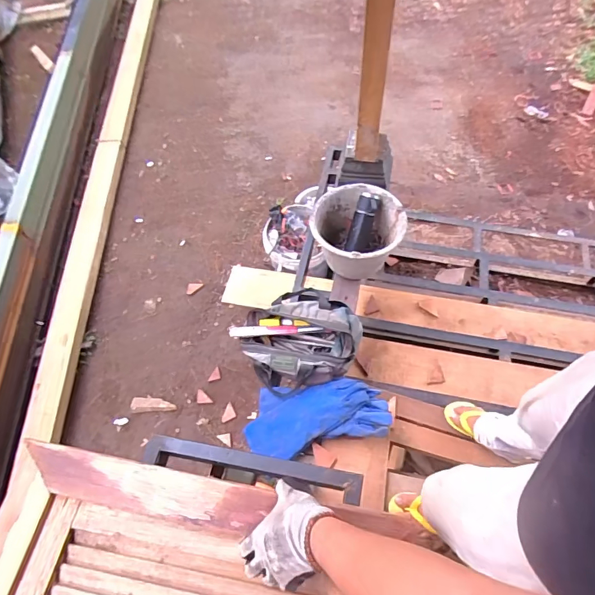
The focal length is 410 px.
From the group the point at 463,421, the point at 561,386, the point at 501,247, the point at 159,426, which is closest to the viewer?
the point at 561,386

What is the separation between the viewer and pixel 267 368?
1.16 m

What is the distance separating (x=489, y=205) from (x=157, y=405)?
6.551ft

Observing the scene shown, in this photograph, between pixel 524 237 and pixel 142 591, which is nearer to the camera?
pixel 142 591

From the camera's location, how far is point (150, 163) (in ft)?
7.97

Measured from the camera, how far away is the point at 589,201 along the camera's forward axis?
7.425ft

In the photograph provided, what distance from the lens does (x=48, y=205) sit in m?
2.09

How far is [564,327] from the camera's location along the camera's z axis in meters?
1.58

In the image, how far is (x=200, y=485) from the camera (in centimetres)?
58.0

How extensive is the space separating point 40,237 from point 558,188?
2.77 m

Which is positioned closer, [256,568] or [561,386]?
[256,568]

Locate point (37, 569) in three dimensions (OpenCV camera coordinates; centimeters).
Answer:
(-36.2, 38.1, 57.7)

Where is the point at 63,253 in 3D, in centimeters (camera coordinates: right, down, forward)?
(-119.0, -22.3, 215.2)

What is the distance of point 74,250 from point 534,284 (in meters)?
2.40

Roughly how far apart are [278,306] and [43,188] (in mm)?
1571

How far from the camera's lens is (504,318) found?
163.4 cm

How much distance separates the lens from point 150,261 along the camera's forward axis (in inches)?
85.24

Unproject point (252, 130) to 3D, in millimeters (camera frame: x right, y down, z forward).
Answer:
(-272, -1011, 2540)

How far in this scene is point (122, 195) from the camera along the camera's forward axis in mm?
2301

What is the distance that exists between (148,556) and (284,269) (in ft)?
4.33

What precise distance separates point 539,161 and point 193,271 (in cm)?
211.3

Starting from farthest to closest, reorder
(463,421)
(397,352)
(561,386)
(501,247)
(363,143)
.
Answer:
1. (501,247)
2. (397,352)
3. (363,143)
4. (463,421)
5. (561,386)

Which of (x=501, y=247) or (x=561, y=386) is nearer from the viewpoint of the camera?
(x=561, y=386)
